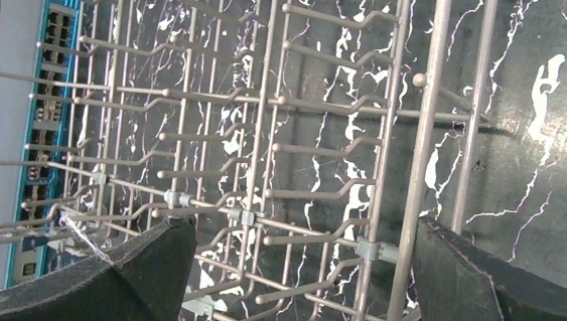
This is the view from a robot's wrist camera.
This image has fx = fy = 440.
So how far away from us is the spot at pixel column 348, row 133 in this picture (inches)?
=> 13.1 in.
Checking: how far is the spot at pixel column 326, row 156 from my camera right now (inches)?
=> 13.4 in.
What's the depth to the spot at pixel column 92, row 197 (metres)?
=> 0.515 m.
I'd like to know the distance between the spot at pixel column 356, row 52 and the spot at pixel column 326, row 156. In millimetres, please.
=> 82 mm.
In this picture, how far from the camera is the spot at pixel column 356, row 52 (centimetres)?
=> 33.0 cm.
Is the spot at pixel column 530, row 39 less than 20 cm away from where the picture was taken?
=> No.
